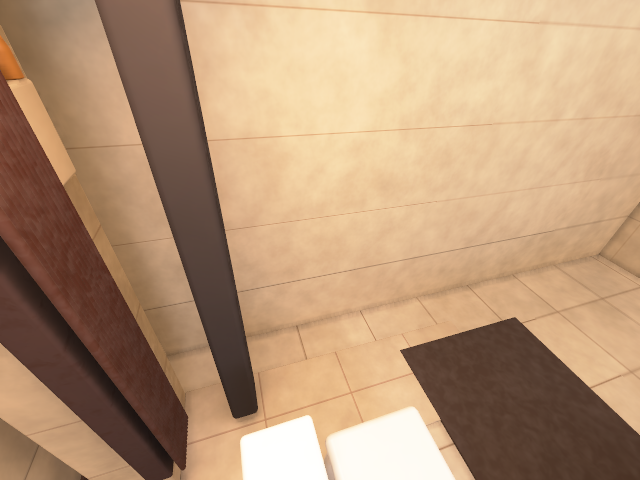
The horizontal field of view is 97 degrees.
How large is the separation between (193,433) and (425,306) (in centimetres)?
155.9

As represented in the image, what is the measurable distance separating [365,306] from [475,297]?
2.773ft

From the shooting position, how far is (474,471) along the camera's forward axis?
4.095 ft

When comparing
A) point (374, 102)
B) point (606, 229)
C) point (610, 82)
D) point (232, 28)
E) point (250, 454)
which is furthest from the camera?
point (606, 229)

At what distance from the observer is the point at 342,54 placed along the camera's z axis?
3.358ft

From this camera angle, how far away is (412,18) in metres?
1.02

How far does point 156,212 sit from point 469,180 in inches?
61.12

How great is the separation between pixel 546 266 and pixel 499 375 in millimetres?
1329

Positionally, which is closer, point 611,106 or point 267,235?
point 267,235

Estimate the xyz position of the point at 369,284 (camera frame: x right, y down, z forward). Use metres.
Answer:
(0.317, 0.285, 1.831)

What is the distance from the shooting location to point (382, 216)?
152.9cm

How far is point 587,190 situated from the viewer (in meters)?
1.96

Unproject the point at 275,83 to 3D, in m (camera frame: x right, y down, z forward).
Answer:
(-0.158, -0.554, 1.012)

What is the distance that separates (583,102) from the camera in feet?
4.91

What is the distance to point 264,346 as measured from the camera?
5.639ft

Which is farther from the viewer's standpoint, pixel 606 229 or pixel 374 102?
pixel 606 229

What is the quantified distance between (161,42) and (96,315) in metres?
0.55

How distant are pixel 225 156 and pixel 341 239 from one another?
0.72 metres

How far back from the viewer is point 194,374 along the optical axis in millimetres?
1566

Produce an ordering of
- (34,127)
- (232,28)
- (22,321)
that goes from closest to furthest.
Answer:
(22,321) < (34,127) < (232,28)

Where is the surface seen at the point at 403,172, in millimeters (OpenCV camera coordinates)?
(410, -332, 1404)

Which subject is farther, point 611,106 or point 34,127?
point 611,106

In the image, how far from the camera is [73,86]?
85.5 centimetres
